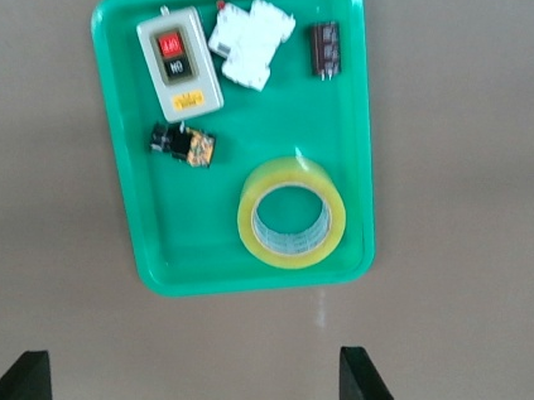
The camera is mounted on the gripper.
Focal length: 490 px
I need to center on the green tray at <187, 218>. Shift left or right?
left
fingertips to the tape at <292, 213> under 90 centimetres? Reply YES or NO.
YES
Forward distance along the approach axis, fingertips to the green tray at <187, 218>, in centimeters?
about 40 centimetres
